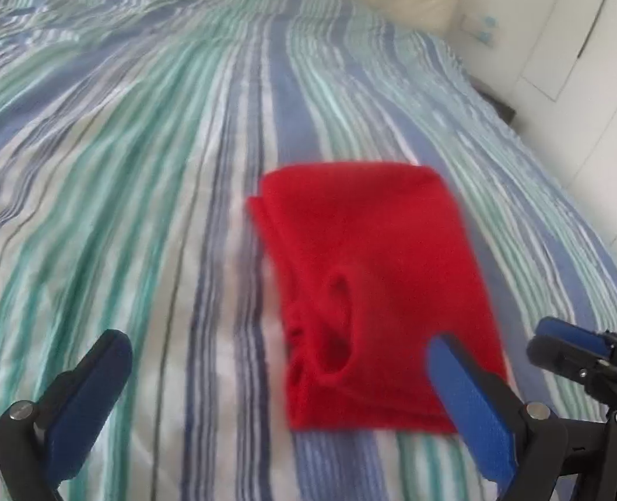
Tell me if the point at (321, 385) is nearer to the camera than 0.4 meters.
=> Yes
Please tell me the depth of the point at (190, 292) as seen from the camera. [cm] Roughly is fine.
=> Approx. 21 centimeters
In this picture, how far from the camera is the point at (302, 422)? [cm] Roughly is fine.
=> Approx. 18 centimeters
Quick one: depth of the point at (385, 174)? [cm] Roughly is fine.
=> Approx. 32 centimeters
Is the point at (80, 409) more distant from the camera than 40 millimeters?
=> Yes
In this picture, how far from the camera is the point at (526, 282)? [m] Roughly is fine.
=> Approx. 0.35 meters
